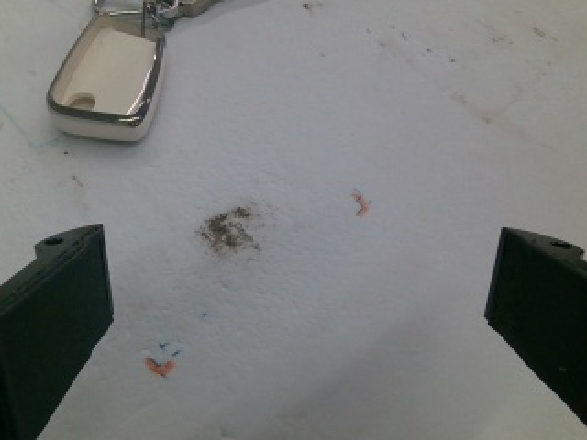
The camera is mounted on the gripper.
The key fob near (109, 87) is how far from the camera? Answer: Around 16.3 cm
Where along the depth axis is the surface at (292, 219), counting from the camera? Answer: Around 16.1 cm
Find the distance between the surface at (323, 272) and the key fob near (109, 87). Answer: Around 11.9 cm
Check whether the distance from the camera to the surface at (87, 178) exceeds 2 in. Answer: Yes
